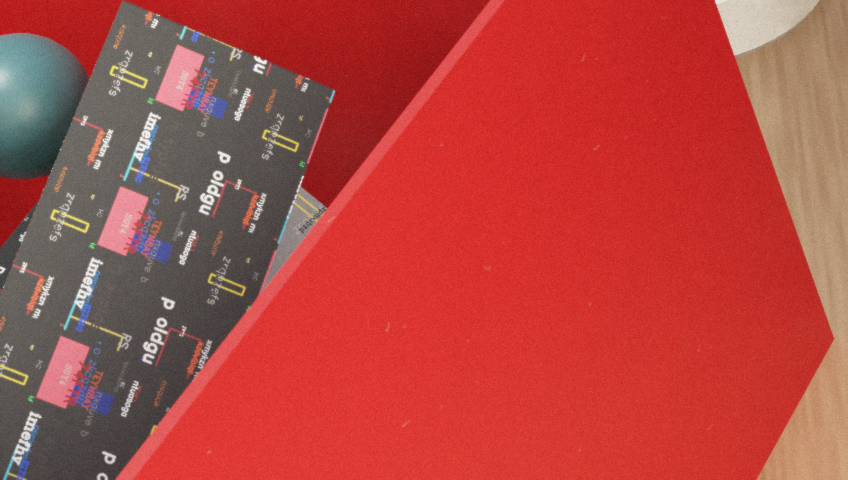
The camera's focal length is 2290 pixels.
From the viewpoint of this photo, pixel (761, 205) is 774 mm away.
Depth-wise, of pixel (156, 401) and pixel (755, 13), the nearer is pixel (156, 401).
How much farther pixel (305, 206) is than pixel (351, 435) from the camera: 209 mm.
The distance separating pixel (755, 13) and pixel (761, 205) is roughly 217 mm.
